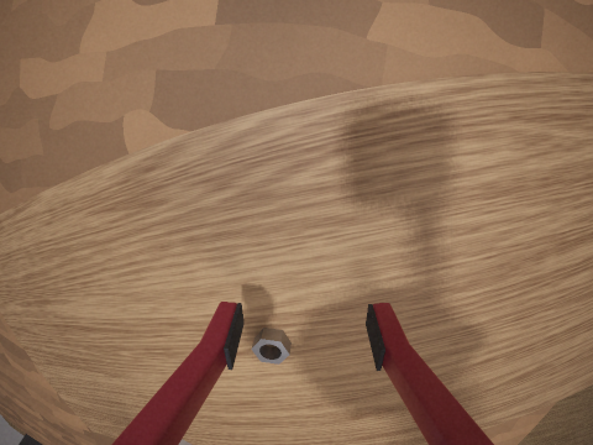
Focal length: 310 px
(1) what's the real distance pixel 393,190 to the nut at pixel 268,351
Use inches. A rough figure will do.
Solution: 5
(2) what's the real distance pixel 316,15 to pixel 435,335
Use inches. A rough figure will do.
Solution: 7
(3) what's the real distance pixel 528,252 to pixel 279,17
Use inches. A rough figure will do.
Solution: 7
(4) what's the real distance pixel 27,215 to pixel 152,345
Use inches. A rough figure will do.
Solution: 5
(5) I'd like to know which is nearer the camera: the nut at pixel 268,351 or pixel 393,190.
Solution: pixel 393,190
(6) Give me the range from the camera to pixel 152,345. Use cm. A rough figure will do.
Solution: 19
